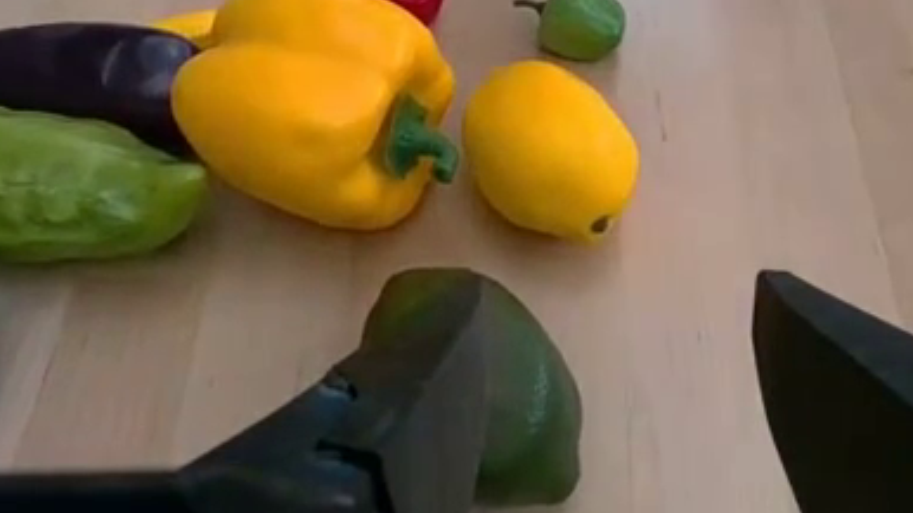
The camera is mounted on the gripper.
Rotate this picture by 180°. Which side is the green avocado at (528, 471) on relative to the yellow pepper at (313, 93), left or right?
=> left
With pixel x growing to the right, is the x of the yellow pepper at (313, 93) minus the x of the green avocado negative or positive?
=> negative
If you slide a card upward over the picture from the bottom, which of the green avocado or the yellow pepper at (313, 93) disappears later?
=> the yellow pepper
If the photo were flipped upside down, which of the yellow pepper at (313, 93) or the green avocado would end up nearer the top edge?
=> the green avocado
